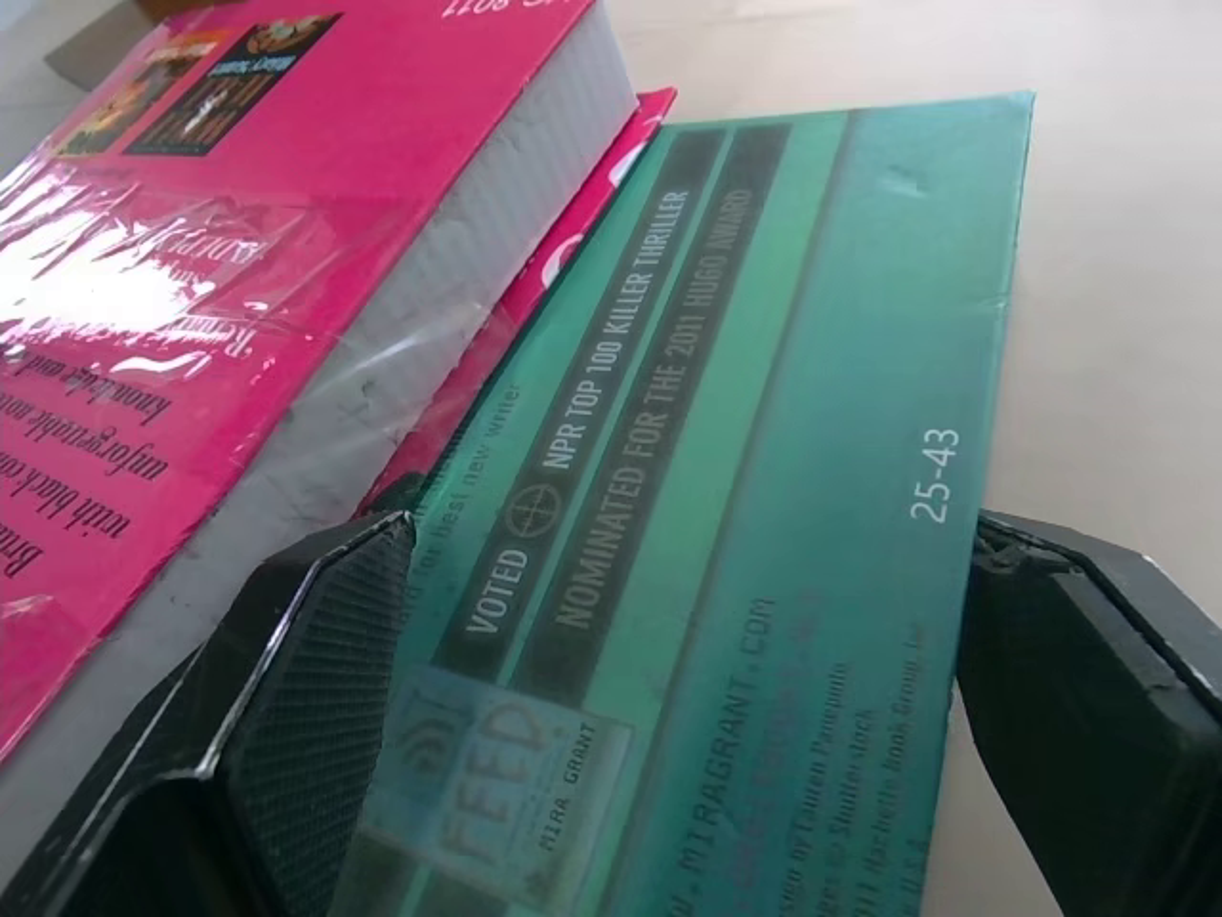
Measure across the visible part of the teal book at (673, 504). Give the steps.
Real size ~ 7.9 cm
Opposite edges: (440, 469), (968, 549)
Size in pixels = sqrt((968 - 440)**2 + (549 - 469)**2) = 534 px
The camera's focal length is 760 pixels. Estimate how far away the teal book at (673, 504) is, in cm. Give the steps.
Distance = focal length * real size / size in pixels = 760 * 7.9 / 534 = 11.2 cm
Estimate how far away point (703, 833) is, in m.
0.083
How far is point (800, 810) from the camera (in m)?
0.080
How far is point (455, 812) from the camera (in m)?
0.093
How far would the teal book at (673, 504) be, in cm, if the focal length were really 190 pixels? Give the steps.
Distance = focal length * real size / size in pixels = 190 * 7.9 / 534 = 2.8 cm
